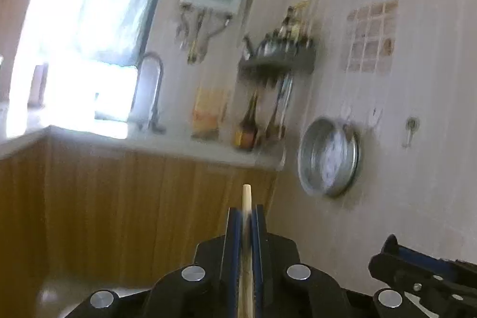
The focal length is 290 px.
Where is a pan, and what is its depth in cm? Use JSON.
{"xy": [328, 157], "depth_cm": 100.0}
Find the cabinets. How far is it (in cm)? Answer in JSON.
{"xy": [134, 210], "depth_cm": 117.6}
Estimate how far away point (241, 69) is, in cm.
156.0
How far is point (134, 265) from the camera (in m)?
1.221
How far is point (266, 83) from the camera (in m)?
1.421
